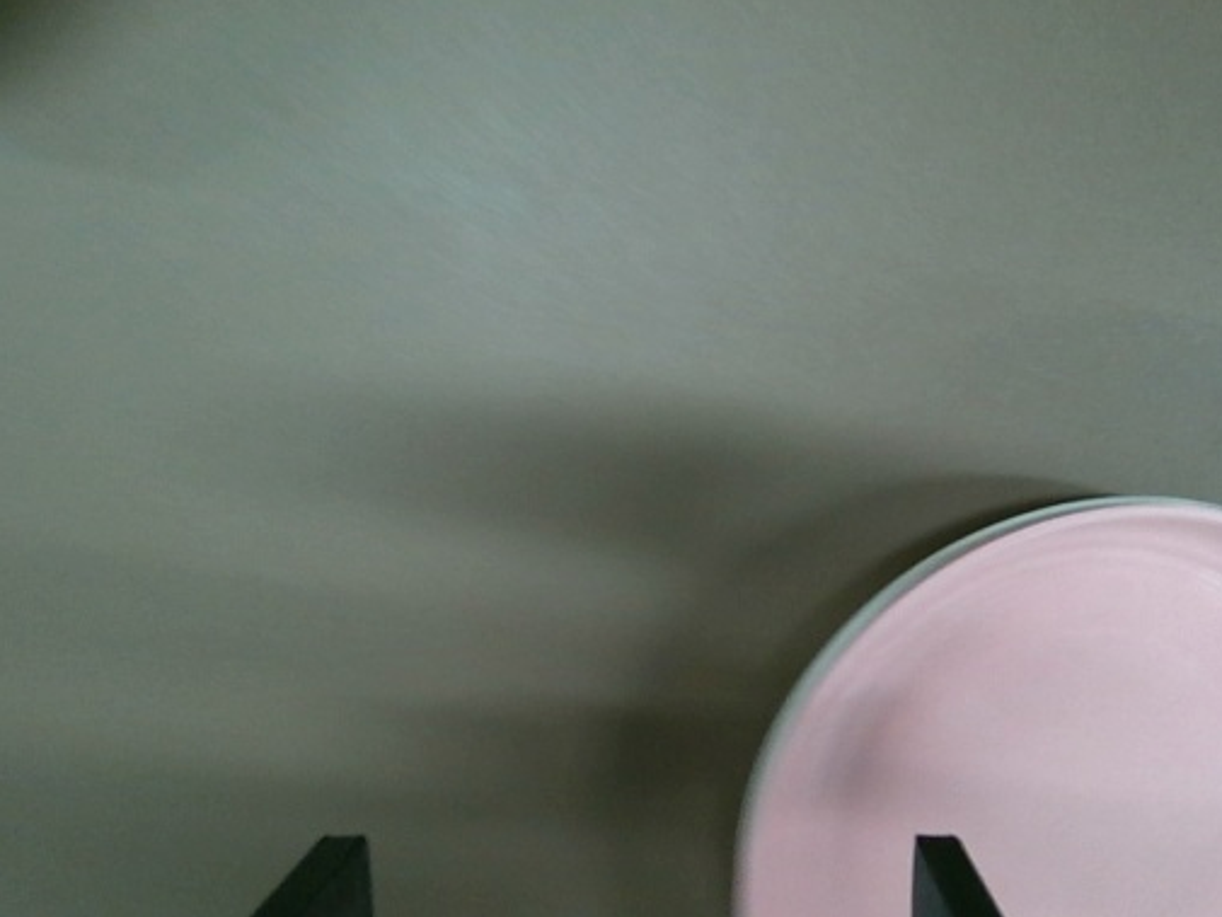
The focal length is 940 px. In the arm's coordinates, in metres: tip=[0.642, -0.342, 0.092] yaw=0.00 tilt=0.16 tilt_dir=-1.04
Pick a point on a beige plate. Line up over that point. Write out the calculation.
Beige plate: pixel (937, 562)
Where the gripper would land: (634, 651)
Gap right in the picture ≈ 0.080 m
Gap up in the picture ≈ 0.027 m
Picture right, in the arm's axes = (cos(yaw), sin(yaw)) = (cos(0.00), sin(0.00)) = (1.000, 0.000)
Picture up, in the arm's axes = (-sin(yaw), cos(yaw)) = (0.000, 1.000)
Move = gap right × picture right + gap up × picture up = 0.080 × (1.000, 0.000) + 0.027 × (0.000, 1.000) = (0.080, 0.027) m
Target = tip + move = (0.642, -0.342) + (0.080, 0.027) = (0.722, -0.315) m
Length of the move = √(0.080² + 0.027²) = 0.084 m
Lined up before moving (within 0.02 m)? 0.084 ≥ 0.02, so no
